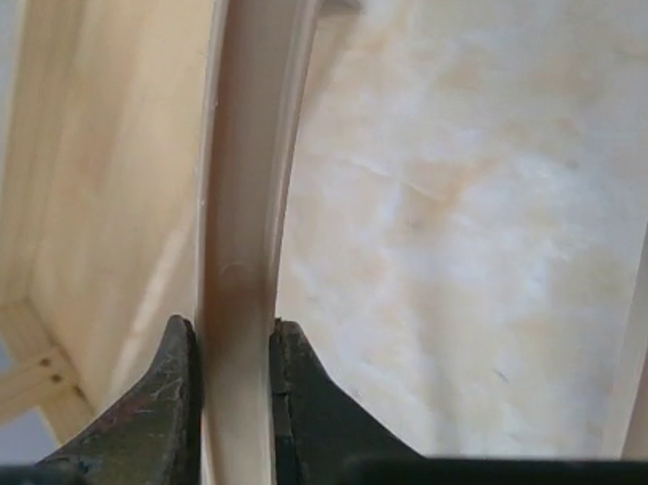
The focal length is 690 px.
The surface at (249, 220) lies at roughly 5 inches from the camera.
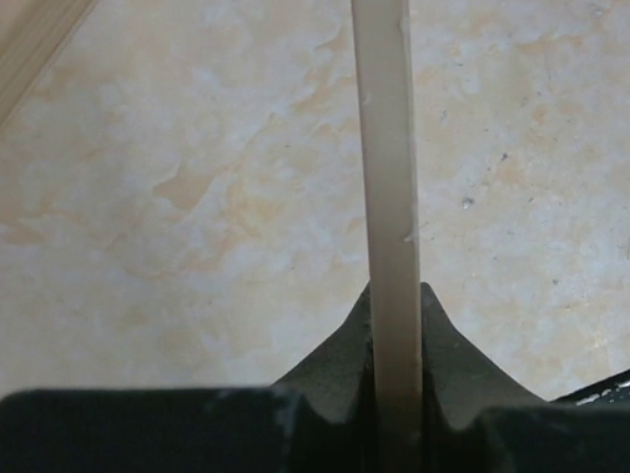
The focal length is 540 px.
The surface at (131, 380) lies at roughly 16 inches from the camera.
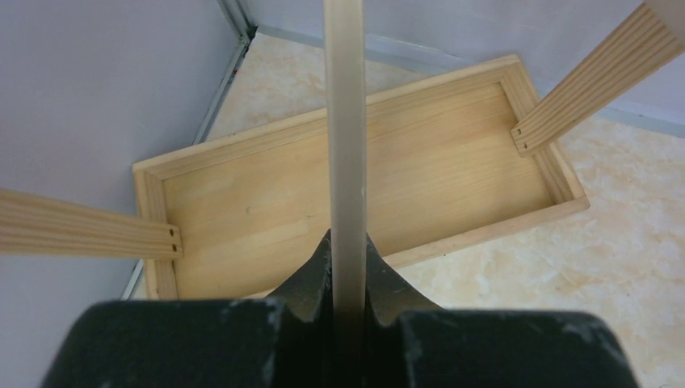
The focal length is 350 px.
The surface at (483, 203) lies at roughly 19 inches from the camera.
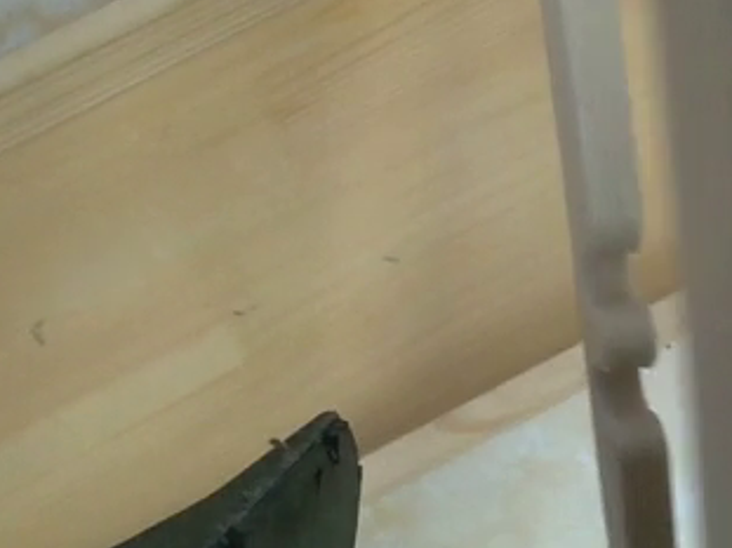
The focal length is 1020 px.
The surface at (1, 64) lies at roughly 18 inches from the camera.
